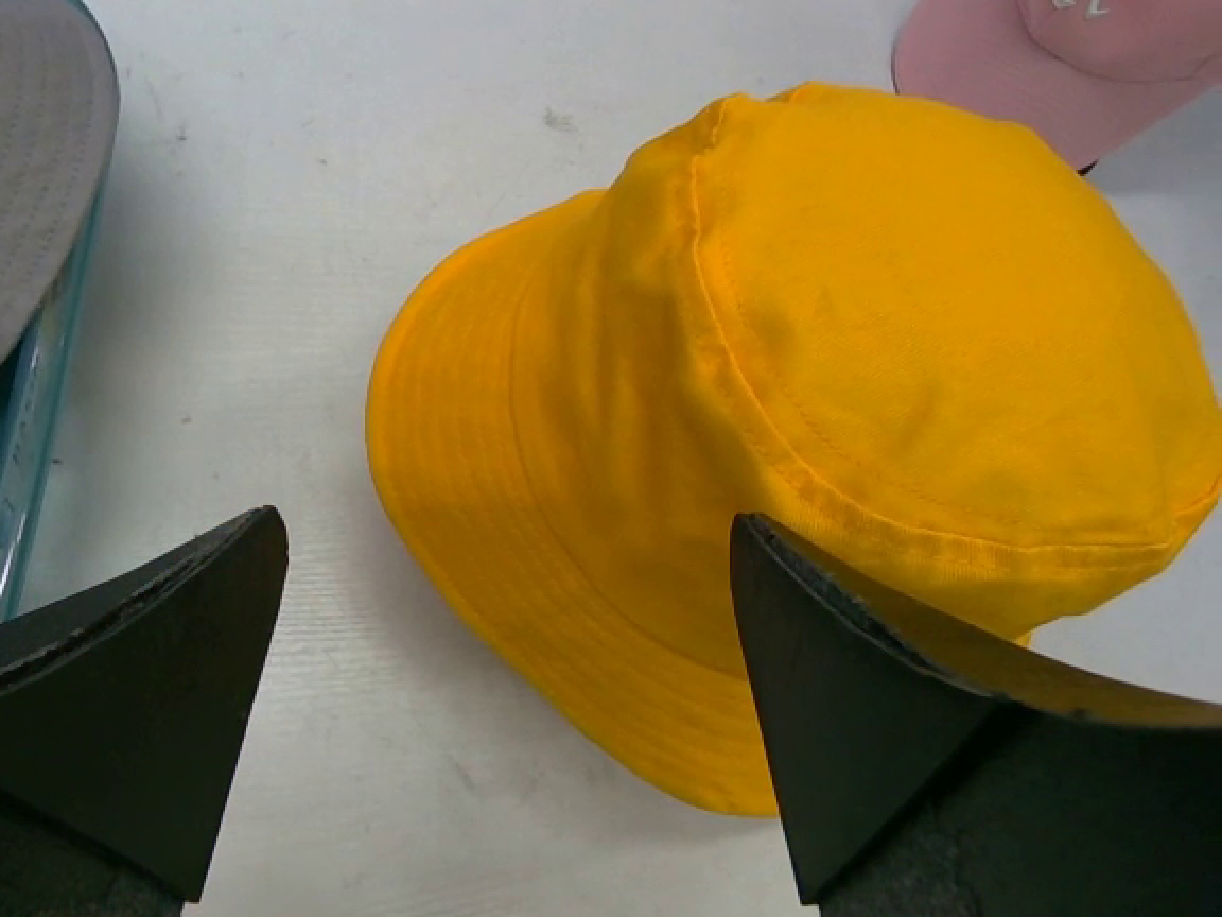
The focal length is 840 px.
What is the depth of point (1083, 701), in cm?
6.7
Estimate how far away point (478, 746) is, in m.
0.334
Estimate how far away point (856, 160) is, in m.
0.184
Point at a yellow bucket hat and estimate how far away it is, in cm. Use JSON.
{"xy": [864, 336], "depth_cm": 16.5}
